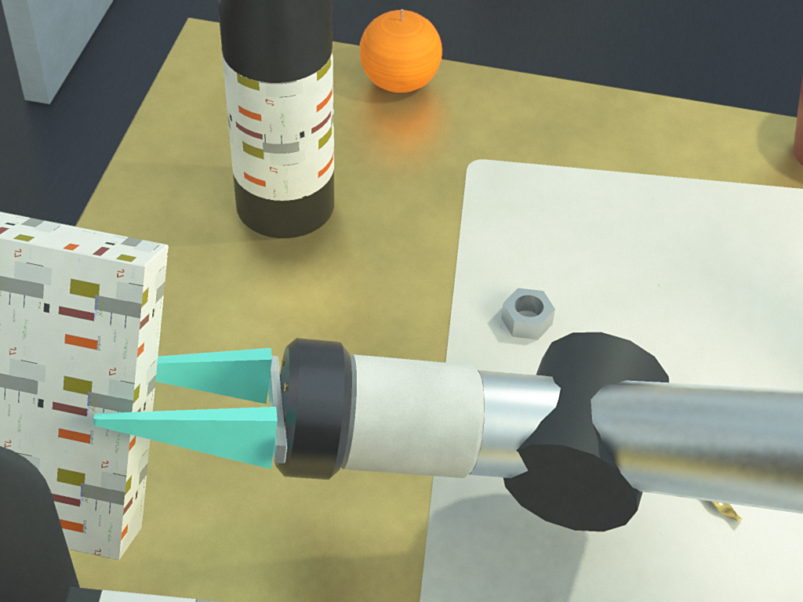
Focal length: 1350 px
For point [323, 211] versus point [499, 458], the deeper object is point [323, 211].
Point [703, 277] appears at a camera distance of one hundred centimetres.
The picture puts the nut at [528, 303] at a depth of ninety-seven centimetres.
